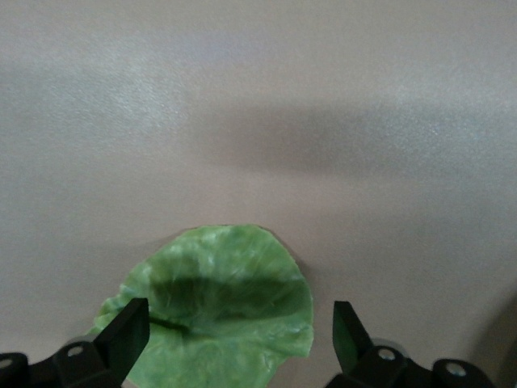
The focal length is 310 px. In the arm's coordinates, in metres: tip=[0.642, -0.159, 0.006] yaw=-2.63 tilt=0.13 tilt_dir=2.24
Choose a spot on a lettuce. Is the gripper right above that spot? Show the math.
Lettuce: at (219, 306)
Spot straight below the gripper: (241, 314)
Offset right in the image: about -0.011 m
Offset up in the image: about 0.005 m
Image right, in the arm's axes = (cos(yaw), sin(yaw)) = (cos(-2.63), sin(-2.63)) = (-0.872, -0.490)
Image up, in the arm's axes = (-sin(yaw), cos(yaw)) = (0.490, -0.872)
Move = offset right * image right + offset up * image up = -0.011 * (-0.872, -0.490) + 0.005 * (0.490, -0.872) = (0.012, 0.001) m
Goal = tip + move = (0.642, -0.159) + (0.012, 0.001) = (0.654, -0.158) m
Length of the move = sqrt(0.012^2 + 0.001^2) = 0.012 m
Lined up (within 0.02 m)? 0.012 < 0.02, so yes
